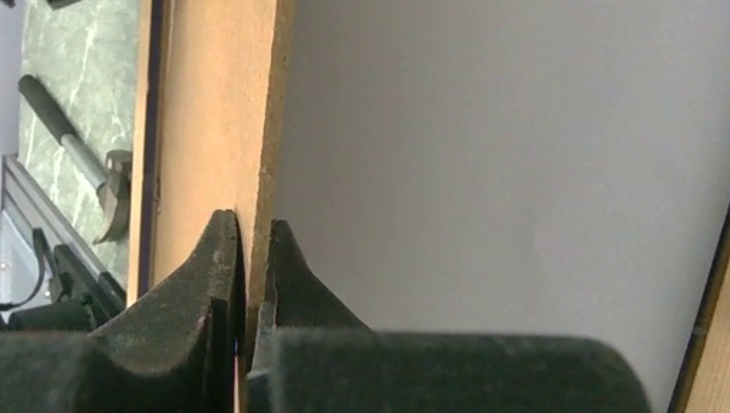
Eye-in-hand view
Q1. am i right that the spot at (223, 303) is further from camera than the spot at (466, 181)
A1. No

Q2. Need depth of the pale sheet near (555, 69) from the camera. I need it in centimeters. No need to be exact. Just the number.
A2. 21

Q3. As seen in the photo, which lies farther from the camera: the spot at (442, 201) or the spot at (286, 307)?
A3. spot at (442, 201)

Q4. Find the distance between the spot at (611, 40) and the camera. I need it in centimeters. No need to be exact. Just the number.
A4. 20

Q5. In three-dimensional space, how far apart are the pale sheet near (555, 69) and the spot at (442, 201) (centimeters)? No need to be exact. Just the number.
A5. 6

